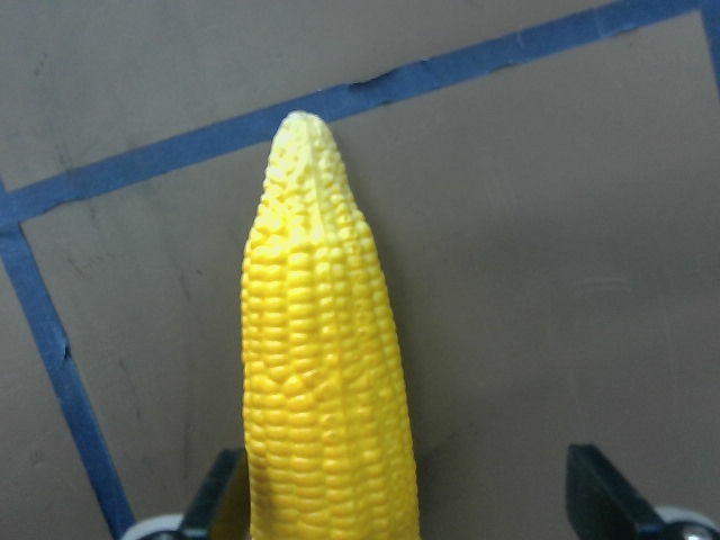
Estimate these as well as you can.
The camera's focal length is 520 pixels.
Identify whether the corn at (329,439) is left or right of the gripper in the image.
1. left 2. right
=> 1. left
